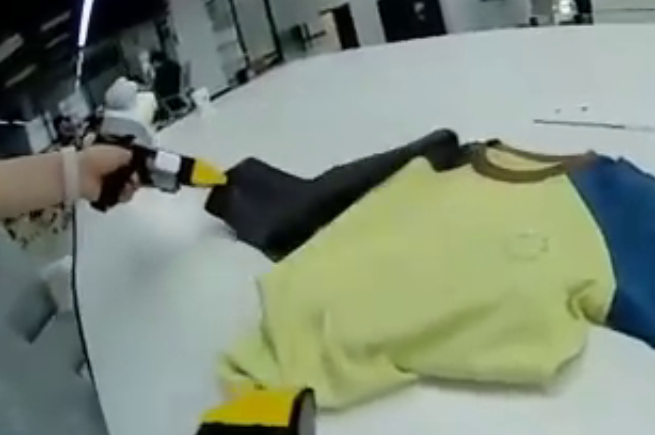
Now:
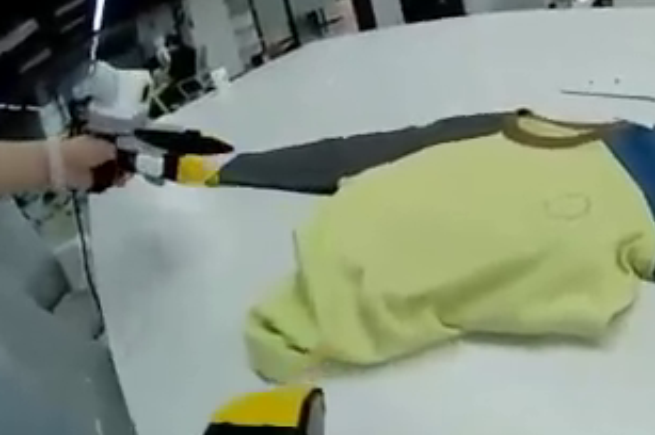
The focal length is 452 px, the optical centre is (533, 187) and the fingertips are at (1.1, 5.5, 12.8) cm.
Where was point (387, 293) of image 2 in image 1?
[346, 339]
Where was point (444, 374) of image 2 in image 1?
[404, 417]
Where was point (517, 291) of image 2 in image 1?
[472, 336]
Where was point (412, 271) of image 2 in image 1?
[373, 316]
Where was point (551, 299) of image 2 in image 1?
[503, 345]
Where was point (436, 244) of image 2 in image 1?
[398, 286]
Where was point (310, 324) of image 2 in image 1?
[275, 367]
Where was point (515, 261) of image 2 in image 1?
[472, 305]
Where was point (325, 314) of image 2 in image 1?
[288, 358]
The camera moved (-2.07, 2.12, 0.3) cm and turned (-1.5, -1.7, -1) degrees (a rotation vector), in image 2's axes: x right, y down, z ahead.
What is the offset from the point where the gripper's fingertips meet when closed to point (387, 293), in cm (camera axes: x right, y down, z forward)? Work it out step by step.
In image 1: (346, 339)
Lens distortion: too large to triangulate
Estimated depth ≈ 24.3 cm
Right of the camera ≈ -8.3 cm
Down from the camera ≈ 6.0 cm
From the fingertips = (right, down, depth) - fingertips = (-8.3, 6.0, 24.3) - (1.1, 5.5, 12.8) = (-9.4, 0.5, 11.5) cm
If I closed now, would that point be between the fingertips? no
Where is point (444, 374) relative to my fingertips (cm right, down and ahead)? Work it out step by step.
In image 1: (404, 417)
Lens distortion: too large to triangulate
Estimated depth ≈ 21.9 cm
Right of the camera ≈ -4.6 cm
Down from the camera ≈ 9.8 cm
From the fingertips = (right, down, depth) - fingertips = (-4.6, 9.8, 21.9) - (1.1, 5.5, 12.8) = (-5.7, 4.3, 9.1) cm
If I closed now, would that point be between the fingertips? no
